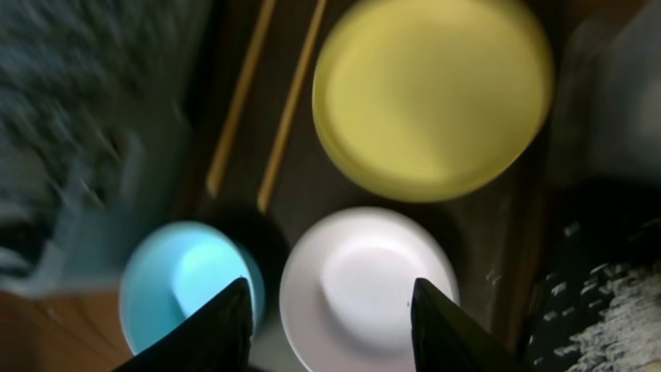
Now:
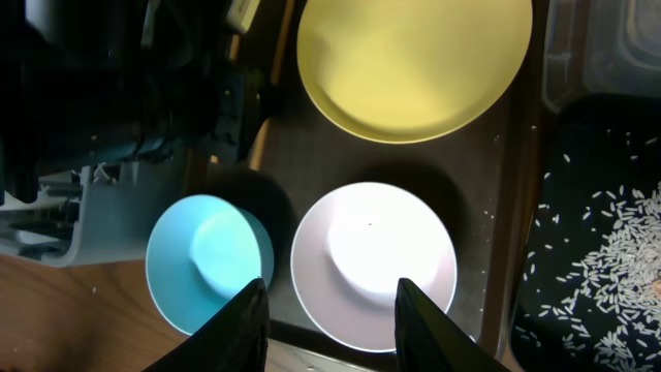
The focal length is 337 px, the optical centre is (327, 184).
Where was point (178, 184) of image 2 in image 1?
[167, 207]
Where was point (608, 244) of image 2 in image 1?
[605, 321]
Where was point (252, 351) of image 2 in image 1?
on the gripper
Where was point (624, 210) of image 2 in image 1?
[620, 288]
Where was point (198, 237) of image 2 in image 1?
[183, 267]
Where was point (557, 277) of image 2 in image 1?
[555, 350]
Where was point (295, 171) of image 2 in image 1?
[296, 209]
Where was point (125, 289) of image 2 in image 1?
[88, 315]
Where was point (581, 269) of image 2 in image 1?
[579, 343]
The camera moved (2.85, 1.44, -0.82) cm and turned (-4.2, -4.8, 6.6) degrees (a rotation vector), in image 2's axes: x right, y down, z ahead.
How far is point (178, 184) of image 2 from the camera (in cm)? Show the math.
Match in image 1: (167, 207)
Lens distortion: small
Corrected for the turn = (167, 207) rotated by (4.2, 4.8, -6.6) degrees = (203, 198)
Shift in x = 203 - 178 = 25 px
Pixels from centre = 203 - 327 = -124 px
Depth = (focal length * move right - pixels from centre * move ahead) / shift = (337 * 2.85 - (-124) * (-0.82)) / 25 = (960.45 - 101.68) / 25 = 858.77 / 25 = 34.4 cm
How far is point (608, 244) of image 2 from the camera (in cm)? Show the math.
Match in image 1: (605, 321)
Lens distortion: small
Corrected for the turn = (605, 321) rotated by (4.2, 4.8, -6.6) degrees = (662, 267)
Shift in x = 662 - 608 = 54 px
Pixels from centre = 662 - 327 = 335 px
Depth = (focal length * move right - pixels from centre * move ahead) / shift = (337 * 2.85 - 335 * (-0.82)) / 54 = (960.45 - (-274.7)) / 54 = 1235.15 / 54 = 22.9 cm
